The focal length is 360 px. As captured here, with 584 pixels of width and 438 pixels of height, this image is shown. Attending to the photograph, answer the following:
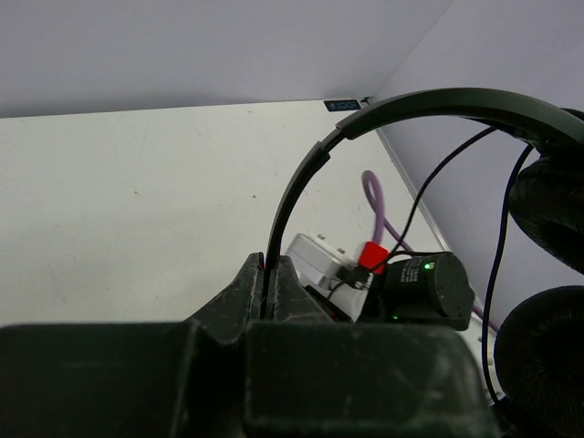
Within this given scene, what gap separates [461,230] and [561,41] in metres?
0.401

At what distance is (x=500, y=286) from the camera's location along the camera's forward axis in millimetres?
779

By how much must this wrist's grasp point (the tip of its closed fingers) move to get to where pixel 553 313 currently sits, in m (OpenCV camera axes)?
(0.125, 0.024, 0.009)

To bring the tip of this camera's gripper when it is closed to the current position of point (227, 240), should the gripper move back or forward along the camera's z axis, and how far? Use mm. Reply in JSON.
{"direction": "forward", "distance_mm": 468}

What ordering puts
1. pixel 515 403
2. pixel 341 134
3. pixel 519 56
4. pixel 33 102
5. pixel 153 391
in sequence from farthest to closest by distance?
1. pixel 519 56
2. pixel 33 102
3. pixel 515 403
4. pixel 341 134
5. pixel 153 391

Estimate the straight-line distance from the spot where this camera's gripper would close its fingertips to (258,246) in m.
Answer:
0.489

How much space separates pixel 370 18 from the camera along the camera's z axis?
690 millimetres

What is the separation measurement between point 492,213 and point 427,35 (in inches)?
16.72

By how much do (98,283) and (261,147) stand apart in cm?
39.4

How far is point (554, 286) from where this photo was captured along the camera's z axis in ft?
2.271

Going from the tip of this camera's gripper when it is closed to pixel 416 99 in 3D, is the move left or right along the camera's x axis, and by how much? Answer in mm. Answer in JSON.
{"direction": "right", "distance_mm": 45}

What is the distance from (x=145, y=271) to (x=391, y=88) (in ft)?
2.420

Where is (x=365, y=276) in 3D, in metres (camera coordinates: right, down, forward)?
(0.058, 0.039, 0.257)

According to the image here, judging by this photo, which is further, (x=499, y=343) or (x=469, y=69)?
(x=469, y=69)

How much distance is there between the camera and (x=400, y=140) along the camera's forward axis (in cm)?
92.5

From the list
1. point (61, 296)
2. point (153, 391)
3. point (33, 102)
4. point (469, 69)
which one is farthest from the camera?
point (469, 69)

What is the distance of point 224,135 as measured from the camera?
0.710 metres

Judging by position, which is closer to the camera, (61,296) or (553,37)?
(61,296)

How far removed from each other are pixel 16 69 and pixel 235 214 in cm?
38.8

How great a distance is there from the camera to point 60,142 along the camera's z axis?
1.892ft

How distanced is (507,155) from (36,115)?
87.6 centimetres

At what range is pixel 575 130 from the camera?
0.107 meters

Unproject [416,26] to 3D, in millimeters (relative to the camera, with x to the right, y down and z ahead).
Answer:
(282, -422, 761)

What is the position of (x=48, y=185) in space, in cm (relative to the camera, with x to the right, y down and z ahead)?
(-36.1, -5.6, 54.2)

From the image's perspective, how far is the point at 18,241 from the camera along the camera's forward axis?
49.6 centimetres

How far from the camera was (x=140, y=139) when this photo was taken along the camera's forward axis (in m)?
0.635

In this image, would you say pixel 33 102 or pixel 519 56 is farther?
pixel 519 56
